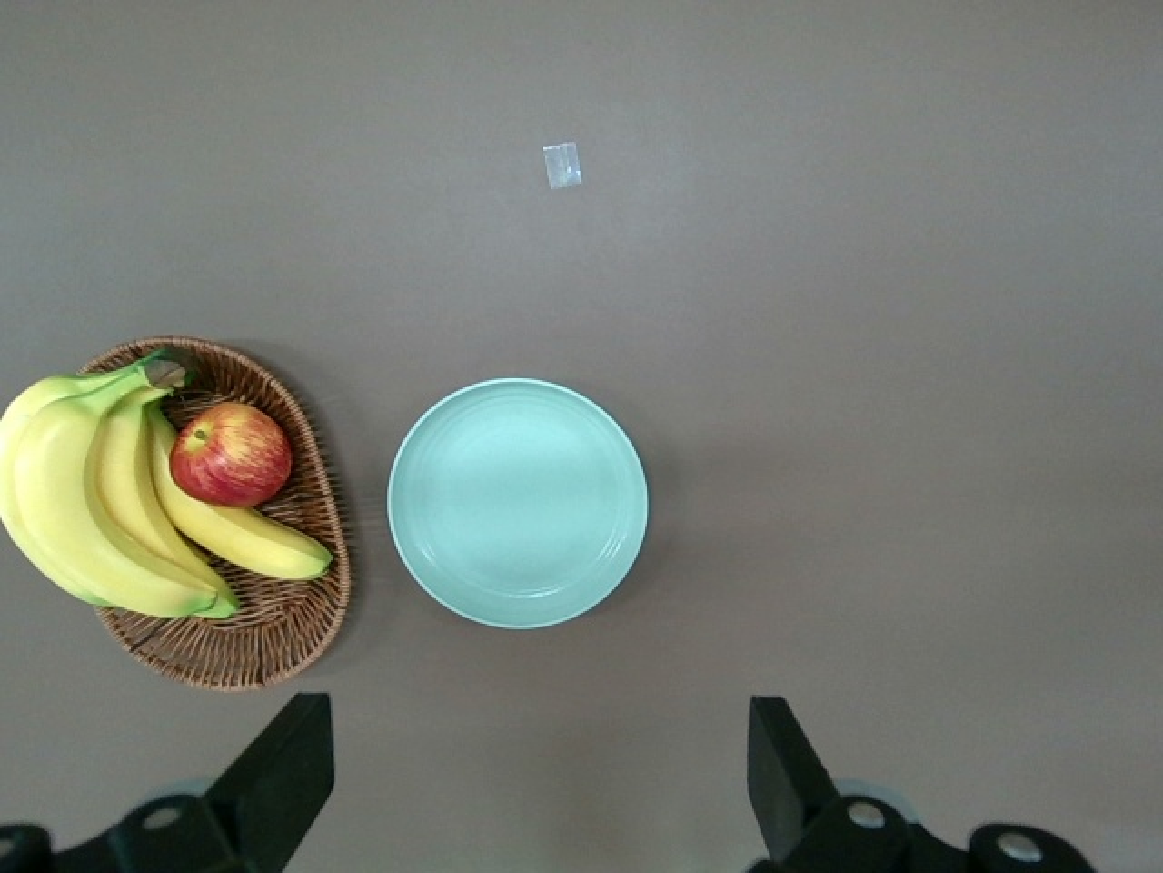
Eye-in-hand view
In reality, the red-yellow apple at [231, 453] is 0.07 m wide.
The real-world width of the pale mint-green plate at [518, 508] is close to 0.20 m.
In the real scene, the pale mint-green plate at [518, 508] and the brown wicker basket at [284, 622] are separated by 0.21 m, point to point.
